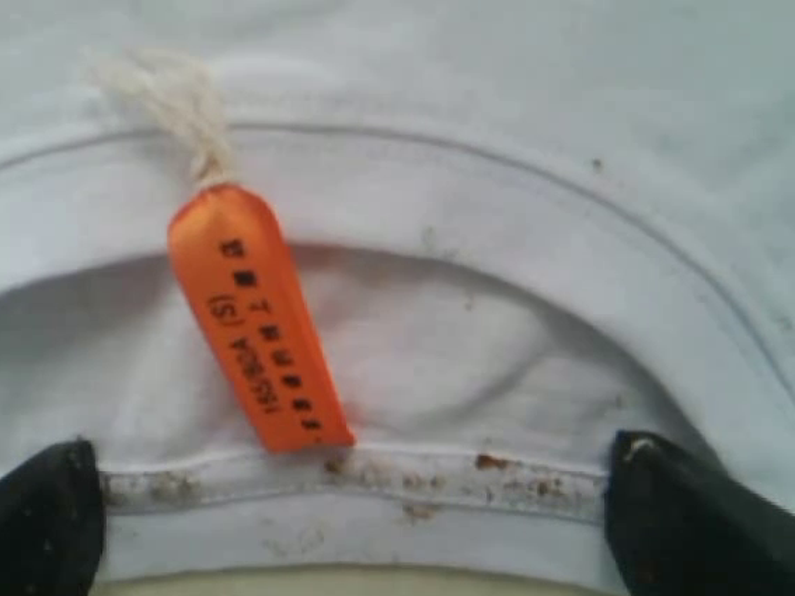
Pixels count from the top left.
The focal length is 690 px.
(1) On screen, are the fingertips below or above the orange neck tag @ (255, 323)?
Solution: below
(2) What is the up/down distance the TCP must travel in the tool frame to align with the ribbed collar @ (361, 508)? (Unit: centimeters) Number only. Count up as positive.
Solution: -0.7
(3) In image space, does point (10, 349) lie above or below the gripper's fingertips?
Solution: above
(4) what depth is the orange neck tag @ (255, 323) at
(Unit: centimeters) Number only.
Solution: 9.7
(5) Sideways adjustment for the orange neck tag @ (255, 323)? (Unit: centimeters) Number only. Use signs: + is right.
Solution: -1.4
